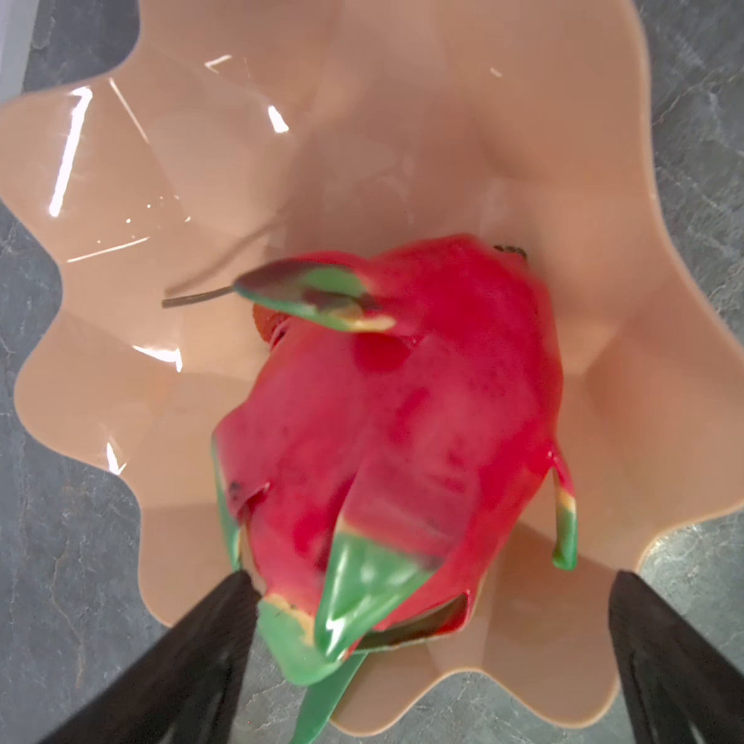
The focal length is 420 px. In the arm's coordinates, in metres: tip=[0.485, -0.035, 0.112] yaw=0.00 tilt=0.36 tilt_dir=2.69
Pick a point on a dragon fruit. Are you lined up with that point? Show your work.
Dragon fruit: at (389, 419)
Spot straight below the gripper: (425, 597)
Offset right in the image ≈ -0.011 m
Offset up in the image ≈ 0.036 m
Image right, in the arm's axes = (cos(yaw), sin(yaw)) = (cos(0.00), sin(0.00)) = (1.000, 0.000)
Image up, in the arm's axes = (-sin(yaw), cos(yaw)) = (0.000, 1.000)
Move = offset right × image right + offset up × image up = -0.011 × (1.000, 0.000) + 0.036 × (0.000, 1.000) = (-0.011, 0.036) m
Target = tip + move = (0.485, -0.035) + (-0.011, 0.036) = (0.474, 0.001) m
Distance to move = √((-0.011)² + 0.036²) = 0.038 m
Lined up (within 0.02 m)? 0.038 ≥ 0.02, so no
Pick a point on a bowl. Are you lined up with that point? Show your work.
Bowl: at (666, 323)
Spot straight below the gripper: (425, 597)
Offset right in the image ≈ 0.049 m
Offset up in the image ≈ 0.052 m
Image right, in the arm's axes = (cos(yaw), sin(yaw)) = (cos(0.00), sin(0.00)) = (1.000, 0.000)
Image up, in the arm's axes = (-sin(yaw), cos(yaw)) = (0.000, 1.000)
Move = offset right × image right + offset up × image up = 0.049 × (1.000, 0.000) + 0.052 × (0.000, 1.000) = (0.049, 0.052) m
Target = tip + move = (0.485, -0.035) + (0.049, 0.052) = (0.534, 0.017) m
Distance to move = √(0.049² + 0.052²) = 0.071 m
Lined up (within 0.02 m)? 0.071 ≥ 0.02, so no
